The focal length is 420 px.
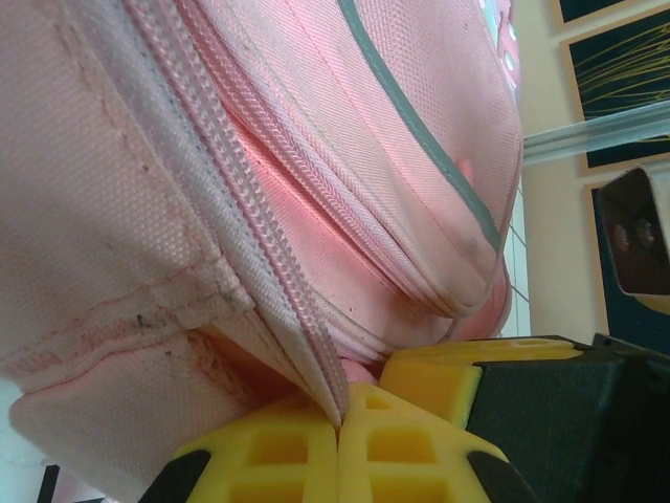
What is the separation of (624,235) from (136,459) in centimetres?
16.9

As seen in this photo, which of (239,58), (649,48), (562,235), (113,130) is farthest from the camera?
(562,235)

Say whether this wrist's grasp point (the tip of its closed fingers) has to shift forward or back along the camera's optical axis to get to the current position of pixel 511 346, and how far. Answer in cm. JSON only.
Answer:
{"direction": "forward", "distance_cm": 4.2}

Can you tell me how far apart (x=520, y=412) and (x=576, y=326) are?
685mm

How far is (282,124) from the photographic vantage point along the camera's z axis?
9.4cm

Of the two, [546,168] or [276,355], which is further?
[546,168]

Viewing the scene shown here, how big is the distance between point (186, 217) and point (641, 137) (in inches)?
35.38

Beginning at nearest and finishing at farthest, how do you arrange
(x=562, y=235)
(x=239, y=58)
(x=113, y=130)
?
(x=113, y=130), (x=239, y=58), (x=562, y=235)

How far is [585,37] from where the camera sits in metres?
0.582

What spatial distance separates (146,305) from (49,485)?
87 mm

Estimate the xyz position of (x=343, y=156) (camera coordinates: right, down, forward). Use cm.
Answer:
(0.3, -2.6, 11.0)

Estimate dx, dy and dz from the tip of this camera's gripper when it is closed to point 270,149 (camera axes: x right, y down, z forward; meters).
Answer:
(-0.016, -0.058, 0.002)

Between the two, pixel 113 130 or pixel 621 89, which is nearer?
pixel 113 130

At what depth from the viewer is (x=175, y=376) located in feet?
0.249

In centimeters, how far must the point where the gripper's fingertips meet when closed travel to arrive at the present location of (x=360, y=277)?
4.3

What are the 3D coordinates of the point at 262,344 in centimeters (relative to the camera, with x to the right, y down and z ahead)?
(-1.2, 1.6, 7.3)

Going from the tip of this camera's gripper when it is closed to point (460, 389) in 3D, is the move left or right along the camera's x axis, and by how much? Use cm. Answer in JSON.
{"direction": "right", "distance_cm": 3.4}

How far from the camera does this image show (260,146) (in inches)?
3.72

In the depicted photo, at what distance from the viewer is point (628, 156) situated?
29.12 inches

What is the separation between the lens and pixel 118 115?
0.060 meters

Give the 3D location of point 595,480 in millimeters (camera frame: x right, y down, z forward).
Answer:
(69, 60, 108)

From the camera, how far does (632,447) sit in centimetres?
10.8

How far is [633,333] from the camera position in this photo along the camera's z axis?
2.134ft

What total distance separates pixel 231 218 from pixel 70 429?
0.056m

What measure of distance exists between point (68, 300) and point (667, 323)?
0.802 m

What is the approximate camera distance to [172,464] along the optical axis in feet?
0.198
